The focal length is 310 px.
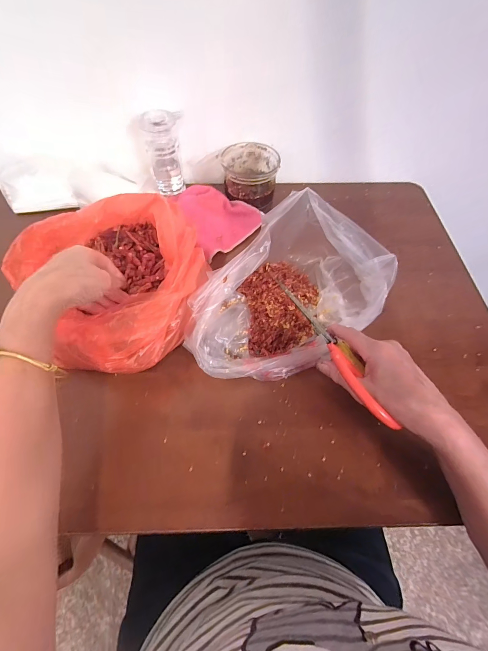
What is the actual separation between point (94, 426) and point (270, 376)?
0.736 feet

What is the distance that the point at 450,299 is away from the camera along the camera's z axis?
491 millimetres

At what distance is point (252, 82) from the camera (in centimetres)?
69.0

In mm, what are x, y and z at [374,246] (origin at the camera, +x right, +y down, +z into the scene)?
(169, -102, 396)

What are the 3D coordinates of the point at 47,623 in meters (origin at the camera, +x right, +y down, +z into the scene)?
(-0.132, 0.201, 0.206)

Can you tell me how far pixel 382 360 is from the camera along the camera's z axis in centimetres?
30.4

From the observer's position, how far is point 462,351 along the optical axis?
43.4 centimetres

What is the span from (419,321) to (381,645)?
40.4 cm

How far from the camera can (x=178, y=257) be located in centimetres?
36.5

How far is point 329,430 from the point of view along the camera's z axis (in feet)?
1.22

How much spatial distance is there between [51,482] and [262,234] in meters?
0.32

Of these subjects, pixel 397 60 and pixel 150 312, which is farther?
pixel 397 60

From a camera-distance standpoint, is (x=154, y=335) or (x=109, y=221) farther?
(x=109, y=221)

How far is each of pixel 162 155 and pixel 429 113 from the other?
0.55 metres

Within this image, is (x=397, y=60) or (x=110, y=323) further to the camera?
(x=397, y=60)

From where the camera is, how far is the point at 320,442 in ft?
1.19

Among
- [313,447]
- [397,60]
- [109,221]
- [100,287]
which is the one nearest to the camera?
[100,287]

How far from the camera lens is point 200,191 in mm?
576

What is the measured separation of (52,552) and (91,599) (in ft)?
3.00

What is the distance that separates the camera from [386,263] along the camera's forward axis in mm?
389

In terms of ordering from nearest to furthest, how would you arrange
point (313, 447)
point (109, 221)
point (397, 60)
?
point (313, 447) → point (109, 221) → point (397, 60)

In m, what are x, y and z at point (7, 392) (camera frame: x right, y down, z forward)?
(-0.179, 0.051, 0.232)

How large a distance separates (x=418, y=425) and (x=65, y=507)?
0.36 metres
